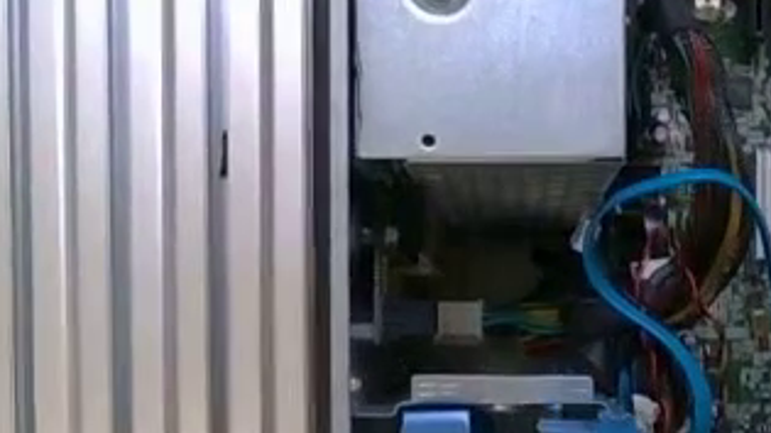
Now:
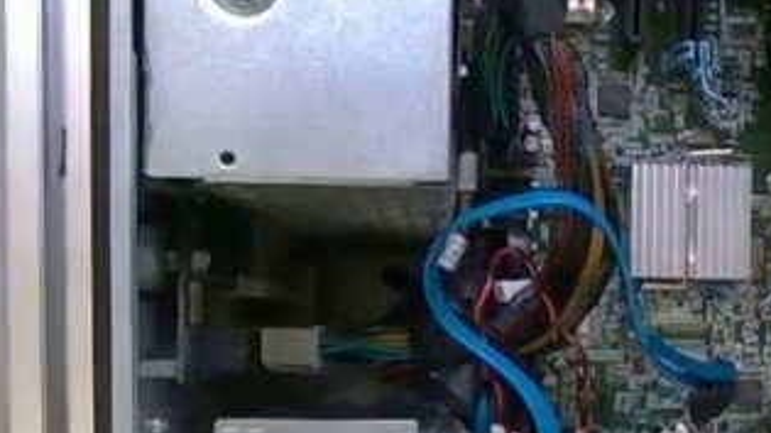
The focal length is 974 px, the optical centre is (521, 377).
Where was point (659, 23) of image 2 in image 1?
out of view
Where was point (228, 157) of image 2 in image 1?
[429, 140]
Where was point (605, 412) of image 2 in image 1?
[733, 386]
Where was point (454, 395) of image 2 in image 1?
[595, 367]
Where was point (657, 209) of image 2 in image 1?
out of view
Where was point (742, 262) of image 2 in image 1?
out of view
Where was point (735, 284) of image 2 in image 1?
out of view
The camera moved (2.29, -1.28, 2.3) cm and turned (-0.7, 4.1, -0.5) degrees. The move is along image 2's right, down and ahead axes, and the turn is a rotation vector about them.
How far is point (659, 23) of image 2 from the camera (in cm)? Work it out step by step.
Match in image 1: out of view, so can't triangulate
Estimated depth: about 34.8 cm
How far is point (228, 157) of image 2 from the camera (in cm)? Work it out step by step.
Match in image 1: (429, 140)
Lens distortion: small
Without the rotation = (429, 140) rotated by (0.7, -4.1, 0.5) degrees = (360, 124)
Parallax in x = 360 - 228 = 132 px
Pixels from centre = 360 - 521 = -161 px
Depth = (focal length * move right - pixels from centre * move ahead) / parallax = (974 * 2.29 - (-161) * 2.3) / 132 = (2230.46 - (-370.3)) / 132 = 2600.76 / 132 = 19.7 cm
